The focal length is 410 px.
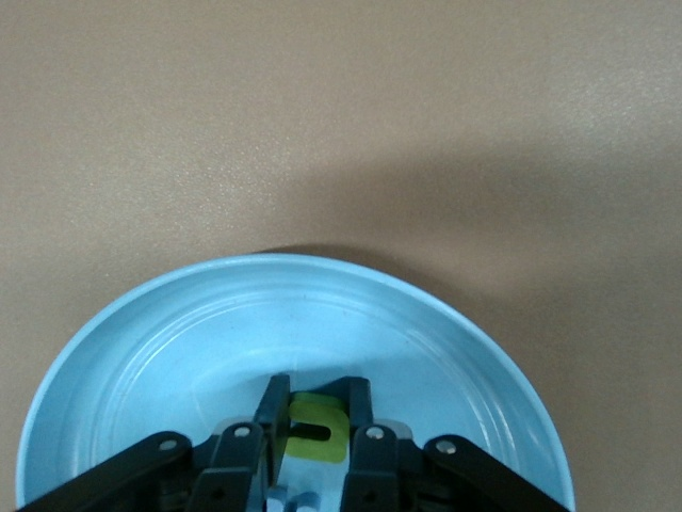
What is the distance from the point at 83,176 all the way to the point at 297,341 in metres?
0.10

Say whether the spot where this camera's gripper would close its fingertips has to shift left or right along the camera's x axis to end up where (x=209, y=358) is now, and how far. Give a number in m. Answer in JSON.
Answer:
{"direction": "left", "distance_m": 0.043}

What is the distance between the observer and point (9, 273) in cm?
16.7

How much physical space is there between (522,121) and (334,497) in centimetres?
16.3

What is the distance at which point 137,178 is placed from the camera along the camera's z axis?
15.7 cm

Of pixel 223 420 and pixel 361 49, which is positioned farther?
pixel 223 420

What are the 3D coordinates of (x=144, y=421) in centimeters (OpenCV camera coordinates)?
(-8.2, 6.6, 16.8)

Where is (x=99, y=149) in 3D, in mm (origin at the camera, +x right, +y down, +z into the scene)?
(-94, -42, 157)

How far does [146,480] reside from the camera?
9.8 centimetres

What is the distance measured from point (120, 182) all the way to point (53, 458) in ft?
0.36

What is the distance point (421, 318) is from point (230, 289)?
0.226ft

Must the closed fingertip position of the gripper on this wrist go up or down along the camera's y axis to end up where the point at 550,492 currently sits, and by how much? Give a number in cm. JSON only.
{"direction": "down", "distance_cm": 1.8}

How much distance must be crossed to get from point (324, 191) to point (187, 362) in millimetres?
86

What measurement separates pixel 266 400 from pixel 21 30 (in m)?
0.16

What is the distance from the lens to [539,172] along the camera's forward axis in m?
0.15

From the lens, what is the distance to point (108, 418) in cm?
16.5

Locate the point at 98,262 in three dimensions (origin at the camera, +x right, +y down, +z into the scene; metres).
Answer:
(-0.098, 0.001, 0.164)

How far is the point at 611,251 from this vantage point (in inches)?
5.90

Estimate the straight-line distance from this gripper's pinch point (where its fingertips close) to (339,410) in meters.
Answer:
0.02

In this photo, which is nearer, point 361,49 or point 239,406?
point 361,49

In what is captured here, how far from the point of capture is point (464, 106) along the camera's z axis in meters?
0.14

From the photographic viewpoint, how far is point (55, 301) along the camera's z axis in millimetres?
168

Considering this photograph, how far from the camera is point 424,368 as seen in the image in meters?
0.16

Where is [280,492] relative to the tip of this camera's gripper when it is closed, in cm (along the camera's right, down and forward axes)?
(-1.6, 3.2, 0.3)
